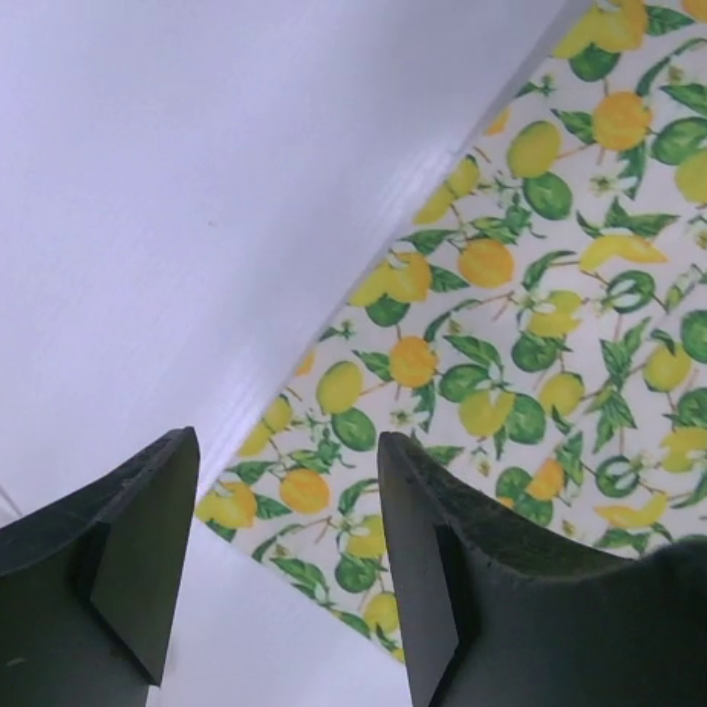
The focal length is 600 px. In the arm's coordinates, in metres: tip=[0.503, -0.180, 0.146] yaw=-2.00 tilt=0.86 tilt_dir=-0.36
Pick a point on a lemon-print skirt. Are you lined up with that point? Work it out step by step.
Lemon-print skirt: at (574, 325)
Going straight down, the gripper lands at: (317, 401)
Gap right in the image ~ 0.111 m
Gap up in the image ~ 0.033 m
Image right, in the arm's axes = (cos(yaw), sin(yaw)) = (cos(-2.00), sin(-2.00)) = (-0.416, -0.909)
Image up, in the arm's axes = (-sin(yaw), cos(yaw)) = (0.909, -0.416)
Move = gap right * image right + gap up * image up = 0.111 * (-0.416, -0.909) + 0.033 * (0.909, -0.416) = (-0.016, -0.115) m
Goal = tip + move = (0.503, -0.180) + (-0.016, -0.115) = (0.487, -0.295) m
Distance to move = sqrt((-0.016)**2 + (-0.115)**2) = 0.116 m
Lined up (within 0.02 m)? 0.116 >= 0.02, so no
